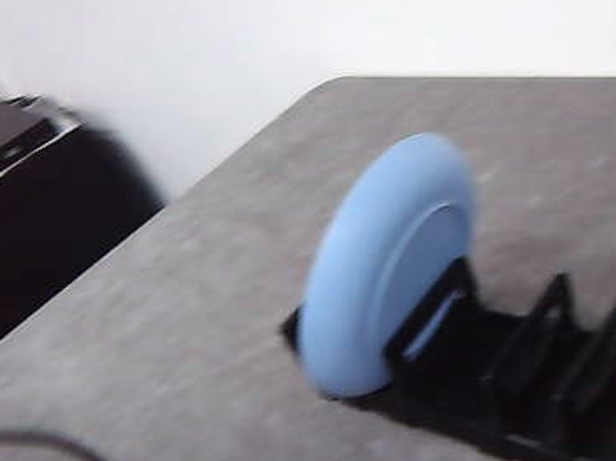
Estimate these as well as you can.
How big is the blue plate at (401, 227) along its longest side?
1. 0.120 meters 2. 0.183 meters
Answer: 2
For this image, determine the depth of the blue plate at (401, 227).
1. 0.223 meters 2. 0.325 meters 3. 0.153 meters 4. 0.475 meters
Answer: 4
